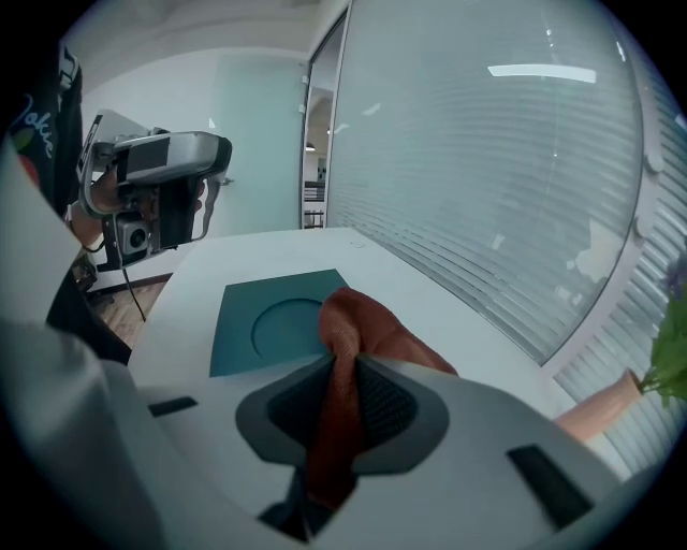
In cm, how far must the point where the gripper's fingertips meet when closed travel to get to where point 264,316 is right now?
8.4

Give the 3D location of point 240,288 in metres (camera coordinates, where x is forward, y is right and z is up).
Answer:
(0.174, -0.126, -0.018)

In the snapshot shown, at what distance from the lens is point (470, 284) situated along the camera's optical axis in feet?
1.004

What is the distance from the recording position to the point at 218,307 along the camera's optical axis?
0.230 metres

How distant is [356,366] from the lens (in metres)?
0.101

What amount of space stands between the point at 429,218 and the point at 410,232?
0.076 metres

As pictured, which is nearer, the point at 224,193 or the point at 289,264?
the point at 289,264

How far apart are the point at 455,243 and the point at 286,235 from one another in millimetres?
520

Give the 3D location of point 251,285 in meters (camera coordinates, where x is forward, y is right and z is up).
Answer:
(0.181, -0.115, -0.015)

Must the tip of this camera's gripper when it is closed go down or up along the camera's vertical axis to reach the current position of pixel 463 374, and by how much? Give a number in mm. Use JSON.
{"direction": "down", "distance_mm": 85}

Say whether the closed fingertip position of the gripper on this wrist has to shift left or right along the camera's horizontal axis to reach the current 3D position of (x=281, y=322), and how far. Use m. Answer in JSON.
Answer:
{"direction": "left", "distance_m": 0.054}

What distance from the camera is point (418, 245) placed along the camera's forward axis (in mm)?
426

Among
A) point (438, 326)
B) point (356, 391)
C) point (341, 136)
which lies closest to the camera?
point (356, 391)

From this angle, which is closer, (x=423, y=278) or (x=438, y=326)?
(x=438, y=326)

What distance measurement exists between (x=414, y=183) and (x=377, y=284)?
0.300 metres

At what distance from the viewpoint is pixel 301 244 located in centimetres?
49.4

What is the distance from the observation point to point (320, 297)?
17.9cm

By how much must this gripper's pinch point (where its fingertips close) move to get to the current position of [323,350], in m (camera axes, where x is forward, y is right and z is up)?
(0.019, -0.012, -0.011)

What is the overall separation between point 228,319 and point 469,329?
0.357 metres

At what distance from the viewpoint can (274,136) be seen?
1214mm

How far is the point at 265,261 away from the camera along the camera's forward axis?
1.240 feet

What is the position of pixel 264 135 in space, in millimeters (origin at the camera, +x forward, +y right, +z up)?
(1168, -773, 1301)

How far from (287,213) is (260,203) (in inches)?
12.22

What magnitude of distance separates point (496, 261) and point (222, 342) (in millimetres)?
428

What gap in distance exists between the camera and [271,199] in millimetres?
1534

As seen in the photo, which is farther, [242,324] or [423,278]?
[423,278]

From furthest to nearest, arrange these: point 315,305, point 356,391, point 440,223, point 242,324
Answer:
point 440,223
point 315,305
point 242,324
point 356,391
